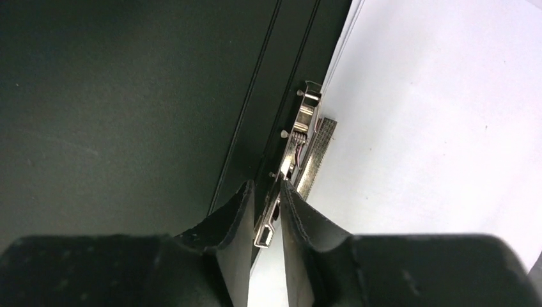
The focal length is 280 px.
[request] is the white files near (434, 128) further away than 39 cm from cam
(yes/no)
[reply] no
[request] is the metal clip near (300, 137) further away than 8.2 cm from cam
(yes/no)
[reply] yes
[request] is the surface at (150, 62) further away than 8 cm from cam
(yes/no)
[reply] yes
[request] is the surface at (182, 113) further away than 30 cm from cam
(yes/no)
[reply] no
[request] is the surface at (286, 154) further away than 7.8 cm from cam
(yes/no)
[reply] yes
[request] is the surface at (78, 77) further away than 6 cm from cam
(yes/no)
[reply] yes
